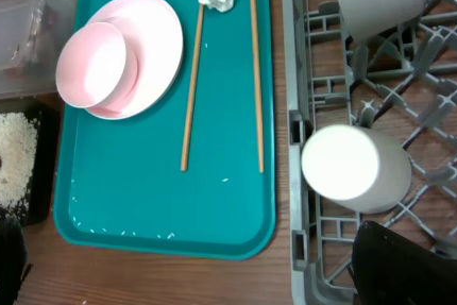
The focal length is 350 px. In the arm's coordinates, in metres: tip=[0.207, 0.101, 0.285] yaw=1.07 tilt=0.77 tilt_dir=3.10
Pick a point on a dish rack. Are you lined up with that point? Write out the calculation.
Dish rack: at (427, 83)
Going straight down, the gripper lands at: (286, 214)
Offset right in the picture ~ 0.128 m
Offset up in the picture ~ 0.120 m
Picture right, in the arm's axes = (cos(yaw), sin(yaw)) = (cos(1.07), sin(1.07)) = (0.480, 0.877)
Picture up, in the arm's axes = (-sin(yaw), cos(yaw)) = (-0.877, 0.480)
Move = offset right * picture right + offset up * picture up = 0.128 * (0.480, 0.877) + 0.120 * (-0.877, 0.480) = (-0.044, 0.170) m
Target = tip + move = (0.207, 0.101) + (-0.044, 0.170) = (0.163, 0.271) m
Length of the move = sqrt((-0.044)**2 + 0.170**2) = 0.176 m
Lined up (within 0.02 m)? 0.176 >= 0.02, so no
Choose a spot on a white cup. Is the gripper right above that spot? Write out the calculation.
White cup: at (356, 168)
Going straight down, the gripper lands at: (286, 214)
Offset right in the picture ~ 0.052 m
Offset up in the picture ~ 0.033 m
Picture right, in the arm's axes = (cos(yaw), sin(yaw)) = (cos(1.07), sin(1.07)) = (0.480, 0.877)
Picture up, in the arm's axes = (-sin(yaw), cos(yaw)) = (-0.877, 0.480)
Move = offset right * picture right + offset up * picture up = 0.052 * (0.480, 0.877) + 0.033 * (-0.877, 0.480) = (-0.004, 0.061) m
Target = tip + move = (0.207, 0.101) + (-0.004, 0.061) = (0.203, 0.162) m
Length of the move = sqrt((-0.004)**2 + 0.061**2) = 0.061 m
Lined up (within 0.02 m)? 0.061 >= 0.02, so no
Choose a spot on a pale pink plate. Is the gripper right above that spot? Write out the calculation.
Pale pink plate: at (139, 13)
Going straight down, the gripper lands at: (286, 214)
Offset right in the picture ~ -0.199 m
Offset up in the picture ~ 0.268 m
Picture right, in the arm's axes = (cos(yaw), sin(yaw)) = (cos(1.07), sin(1.07)) = (0.480, 0.877)
Picture up, in the arm's axes = (-sin(yaw), cos(yaw)) = (-0.877, 0.480)
Move = offset right * picture right + offset up * picture up = -0.199 * (0.480, 0.877) + 0.268 * (-0.877, 0.480) = (-0.331, -0.046) m
Target = tip + move = (0.207, 0.101) + (-0.331, -0.046) = (-0.124, 0.055) m
Length of the move = sqrt((-0.331)**2 + (-0.046)**2) = 0.334 m
Lined up (within 0.02 m)? 0.334 >= 0.02, so no
